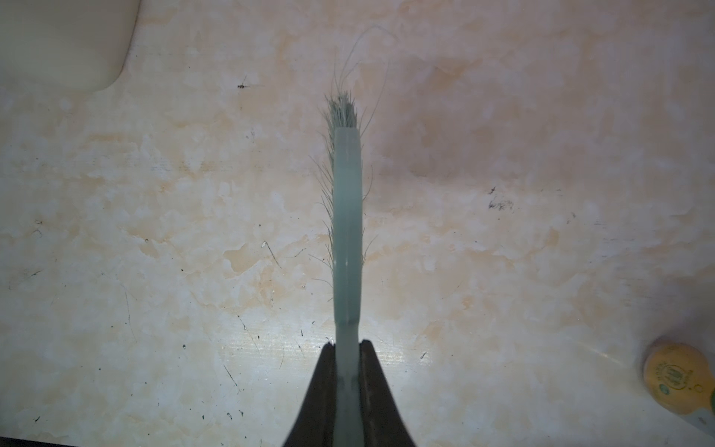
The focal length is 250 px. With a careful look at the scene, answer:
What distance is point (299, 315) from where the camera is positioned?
0.939 ft

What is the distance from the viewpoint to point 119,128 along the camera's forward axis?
0.311 meters

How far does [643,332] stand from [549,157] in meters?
0.196

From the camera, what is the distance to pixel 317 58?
0.300m

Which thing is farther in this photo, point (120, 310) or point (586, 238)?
point (120, 310)

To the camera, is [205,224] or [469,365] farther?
[205,224]

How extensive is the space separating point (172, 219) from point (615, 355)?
1.677ft

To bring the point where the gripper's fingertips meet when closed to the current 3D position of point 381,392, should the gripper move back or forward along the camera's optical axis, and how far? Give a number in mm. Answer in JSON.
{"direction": "back", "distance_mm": 26}

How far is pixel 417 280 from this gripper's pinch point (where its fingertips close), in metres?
0.203

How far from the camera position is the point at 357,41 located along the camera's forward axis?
29.8 centimetres

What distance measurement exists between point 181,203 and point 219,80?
0.482ft

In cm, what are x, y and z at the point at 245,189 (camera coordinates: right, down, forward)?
(-12.0, -2.6, 29.7)

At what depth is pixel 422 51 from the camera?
29.3 cm

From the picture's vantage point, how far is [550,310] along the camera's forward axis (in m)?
0.270

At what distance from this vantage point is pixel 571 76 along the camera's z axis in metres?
0.282

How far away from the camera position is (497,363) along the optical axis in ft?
0.889

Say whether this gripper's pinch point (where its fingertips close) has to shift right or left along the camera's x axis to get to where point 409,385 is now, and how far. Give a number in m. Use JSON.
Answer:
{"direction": "right", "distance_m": 0.069}

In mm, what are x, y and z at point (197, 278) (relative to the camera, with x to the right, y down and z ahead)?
(-176, 73, 296)

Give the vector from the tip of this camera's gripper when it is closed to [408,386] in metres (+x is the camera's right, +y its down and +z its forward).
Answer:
(0.069, 0.129, 0.181)

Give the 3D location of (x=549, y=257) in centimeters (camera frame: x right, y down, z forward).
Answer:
(22.1, 4.6, 27.3)

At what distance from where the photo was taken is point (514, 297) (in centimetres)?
27.3

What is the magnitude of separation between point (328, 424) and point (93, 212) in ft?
1.299

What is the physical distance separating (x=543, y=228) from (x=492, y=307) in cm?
9.9

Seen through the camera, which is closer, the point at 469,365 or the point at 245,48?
the point at 469,365

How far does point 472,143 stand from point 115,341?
47.1cm
